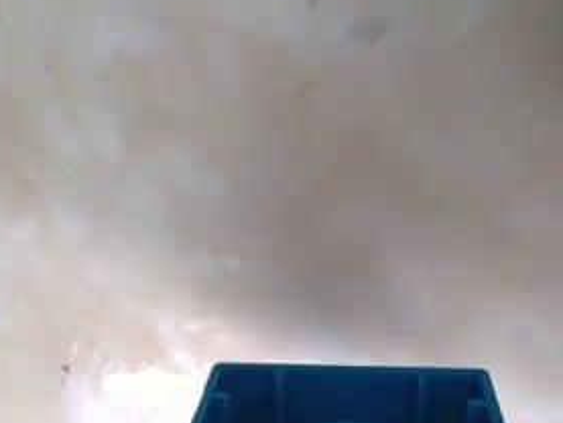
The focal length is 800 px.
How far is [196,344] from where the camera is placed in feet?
0.473

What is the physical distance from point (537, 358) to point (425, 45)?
5.7 centimetres

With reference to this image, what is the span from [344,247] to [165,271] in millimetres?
32

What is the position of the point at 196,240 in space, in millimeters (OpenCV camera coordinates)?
(-15, 5, 141)

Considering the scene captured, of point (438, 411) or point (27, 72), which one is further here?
point (27, 72)

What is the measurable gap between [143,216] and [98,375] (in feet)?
0.102

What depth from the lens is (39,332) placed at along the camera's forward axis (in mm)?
147

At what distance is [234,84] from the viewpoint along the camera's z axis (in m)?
0.136

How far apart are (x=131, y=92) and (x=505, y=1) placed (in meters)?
0.063

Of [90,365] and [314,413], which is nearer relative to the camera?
[314,413]

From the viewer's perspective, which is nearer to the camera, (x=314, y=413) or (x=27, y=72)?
(x=314, y=413)

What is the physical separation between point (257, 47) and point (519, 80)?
0.142 feet

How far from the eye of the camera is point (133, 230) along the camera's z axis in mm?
142

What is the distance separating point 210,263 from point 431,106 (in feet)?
0.153

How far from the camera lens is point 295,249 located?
13.9 centimetres

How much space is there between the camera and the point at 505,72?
0.428ft

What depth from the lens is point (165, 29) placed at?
0.447 ft

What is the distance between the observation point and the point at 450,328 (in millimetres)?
138

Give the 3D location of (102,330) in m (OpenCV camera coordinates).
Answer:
(-0.032, 0.022, 0.146)

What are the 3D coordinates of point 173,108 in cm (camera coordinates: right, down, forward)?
(-1.8, -1.7, 13.8)

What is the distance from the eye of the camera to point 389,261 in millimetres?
138
